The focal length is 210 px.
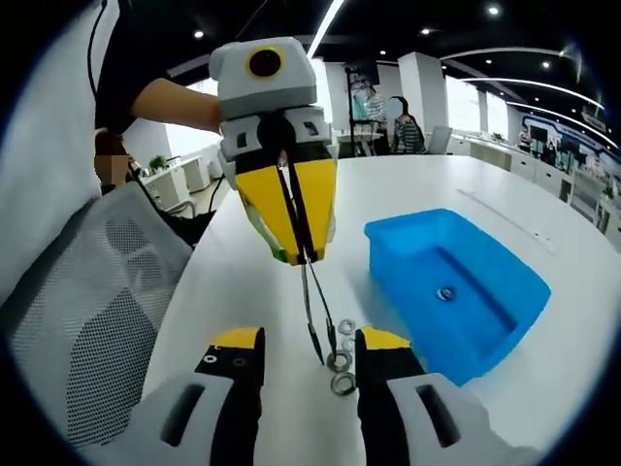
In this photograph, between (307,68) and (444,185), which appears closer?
(307,68)

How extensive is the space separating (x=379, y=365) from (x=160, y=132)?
17.578ft

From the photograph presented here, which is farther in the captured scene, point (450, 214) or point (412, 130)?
point (412, 130)

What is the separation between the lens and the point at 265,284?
0.21 metres

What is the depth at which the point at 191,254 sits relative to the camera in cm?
29.9

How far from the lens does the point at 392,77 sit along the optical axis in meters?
3.39

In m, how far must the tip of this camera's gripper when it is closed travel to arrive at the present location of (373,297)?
0.08

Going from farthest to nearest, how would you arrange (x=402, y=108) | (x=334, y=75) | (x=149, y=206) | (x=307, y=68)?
(x=334, y=75) → (x=402, y=108) → (x=149, y=206) → (x=307, y=68)

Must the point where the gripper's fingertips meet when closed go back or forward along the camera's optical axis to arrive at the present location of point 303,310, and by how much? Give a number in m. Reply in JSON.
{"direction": "forward", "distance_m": 0.055}

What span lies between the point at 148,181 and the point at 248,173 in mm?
3251

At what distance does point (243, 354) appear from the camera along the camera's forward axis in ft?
0.25

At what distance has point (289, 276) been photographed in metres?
0.22

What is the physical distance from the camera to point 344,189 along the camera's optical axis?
17.70 inches

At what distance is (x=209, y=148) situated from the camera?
12.502 ft

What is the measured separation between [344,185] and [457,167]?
50.7cm

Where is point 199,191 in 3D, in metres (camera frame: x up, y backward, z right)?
(0.937, -3.671, -2.304)

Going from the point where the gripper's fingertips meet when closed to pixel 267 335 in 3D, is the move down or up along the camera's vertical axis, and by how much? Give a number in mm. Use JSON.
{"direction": "down", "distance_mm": 22}

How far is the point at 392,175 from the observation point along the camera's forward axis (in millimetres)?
527

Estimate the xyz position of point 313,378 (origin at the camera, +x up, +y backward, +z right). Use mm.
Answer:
(-101, -122, 1)

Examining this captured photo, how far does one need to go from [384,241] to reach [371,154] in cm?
239.0

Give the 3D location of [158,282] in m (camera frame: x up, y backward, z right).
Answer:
(-0.064, -0.231, -0.223)

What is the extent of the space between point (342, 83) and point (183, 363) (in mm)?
4913

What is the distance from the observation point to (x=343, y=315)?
0.558ft

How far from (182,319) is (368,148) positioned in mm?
2454

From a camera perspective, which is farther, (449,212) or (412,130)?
(412,130)

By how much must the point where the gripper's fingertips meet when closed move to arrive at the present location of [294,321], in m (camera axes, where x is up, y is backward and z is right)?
(-0.013, -0.044, -0.020)

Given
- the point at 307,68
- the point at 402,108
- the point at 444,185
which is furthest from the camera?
the point at 402,108
